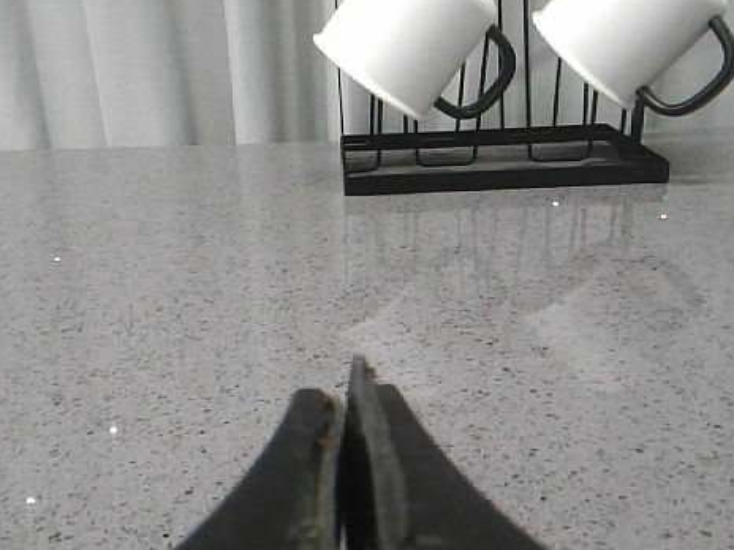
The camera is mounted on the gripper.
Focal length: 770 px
Question: Point x=192, y=419 is how far from the camera?
Answer: Approximately 29 cm

Question: Taking depth into account, what's the distance between point x=192, y=419 and point x=201, y=82?
Answer: Approximately 47 cm

Question: Tell me the distance from the camera to point x=51, y=497.
Answer: Approximately 25 cm

Question: Which is closer to the camera if you compare point x=309, y=252 and point x=201, y=82?
Answer: Point x=309, y=252

